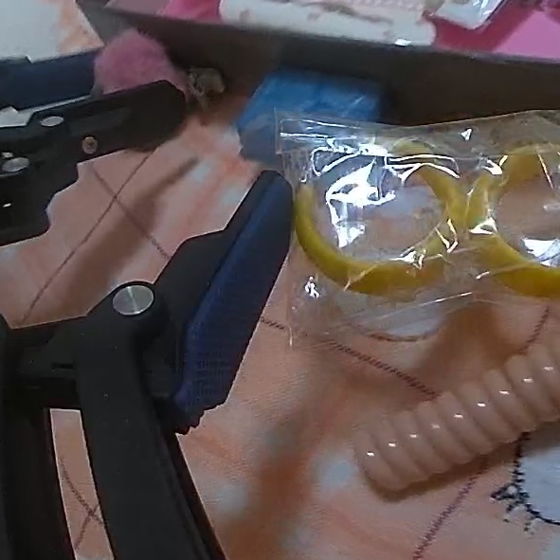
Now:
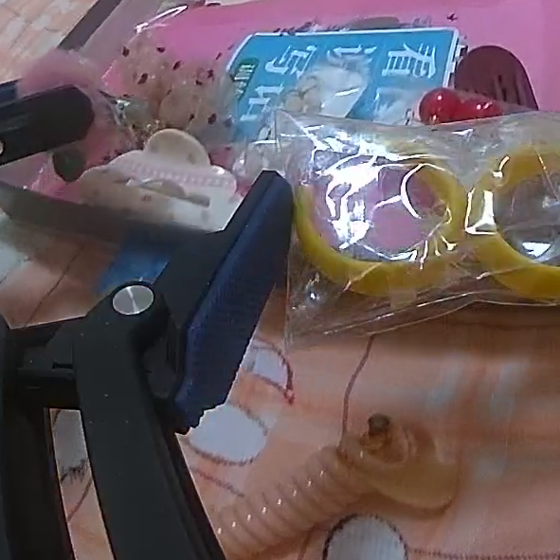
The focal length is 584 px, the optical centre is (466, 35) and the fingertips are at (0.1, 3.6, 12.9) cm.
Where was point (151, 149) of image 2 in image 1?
out of view
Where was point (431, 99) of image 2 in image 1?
out of view
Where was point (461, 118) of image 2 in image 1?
out of view
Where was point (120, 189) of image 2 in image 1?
[279, 9]
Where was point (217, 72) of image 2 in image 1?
out of view
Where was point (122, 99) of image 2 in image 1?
out of view
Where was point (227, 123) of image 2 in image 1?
out of view
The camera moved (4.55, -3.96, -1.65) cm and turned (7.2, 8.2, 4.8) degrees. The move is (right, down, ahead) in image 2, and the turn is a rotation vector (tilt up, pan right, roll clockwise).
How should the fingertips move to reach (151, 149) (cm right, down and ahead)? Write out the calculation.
Same point in image 1: out of view, so can't triangulate
Depth ≈ 20.7 cm
Right of the camera ≈ -12.7 cm
Down from the camera ≈ 4.6 cm
Offset = (right, down, depth) − fingertips = (-12.7, 4.6, 20.7) − (0.1, 3.6, 12.9) = (-12.8, 1.0, 7.8) cm
Between the fingers? no
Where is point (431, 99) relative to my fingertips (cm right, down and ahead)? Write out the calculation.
Same point in image 1: out of view, so can't triangulate
Depth ≈ 22.2 cm
Right of the camera = (x − centre x) × depth / focal length = (431 − 466) × 22.2 / 584 = -1.3 cm
Down from the camera = (y − centre y) × depth / focal length = (99 − 35) × 22.2 / 584 = 2.4 cm
Offset = (right, down, depth) − fingertips = (-1.3, 2.4, 22.2) − (0.1, 3.6, 12.9) = (-1.4, -1.2, 9.3) cm
Between the fingers? no
